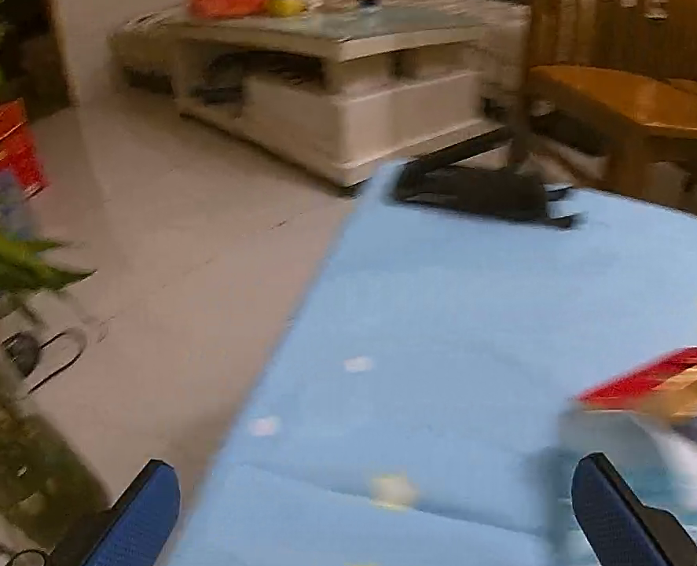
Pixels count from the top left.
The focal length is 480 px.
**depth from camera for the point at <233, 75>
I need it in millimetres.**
1658 mm

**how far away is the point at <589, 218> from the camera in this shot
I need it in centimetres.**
36.4 cm

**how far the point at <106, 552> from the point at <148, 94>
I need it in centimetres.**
288.7 cm

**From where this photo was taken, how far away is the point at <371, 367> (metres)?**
0.252 m

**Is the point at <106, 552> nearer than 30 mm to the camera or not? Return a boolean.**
False

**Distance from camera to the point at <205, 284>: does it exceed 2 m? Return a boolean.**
False

